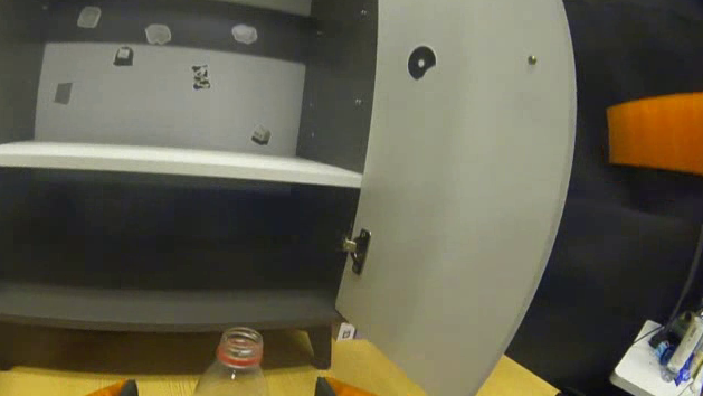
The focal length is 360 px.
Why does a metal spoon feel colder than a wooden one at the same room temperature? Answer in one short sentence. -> Metal conducts heat away from your hand faster than wood does.
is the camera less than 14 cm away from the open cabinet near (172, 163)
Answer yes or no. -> no
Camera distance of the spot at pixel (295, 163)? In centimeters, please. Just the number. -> 51.2
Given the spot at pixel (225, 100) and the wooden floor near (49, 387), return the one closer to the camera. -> wooden floor near (49, 387)
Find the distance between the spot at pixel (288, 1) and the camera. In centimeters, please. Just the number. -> 62.8
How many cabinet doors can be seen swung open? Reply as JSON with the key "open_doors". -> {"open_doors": 1}
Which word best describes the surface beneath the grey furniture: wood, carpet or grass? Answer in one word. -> Wood
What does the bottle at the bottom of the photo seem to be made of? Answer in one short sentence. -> It seems to be made of clear plastic.
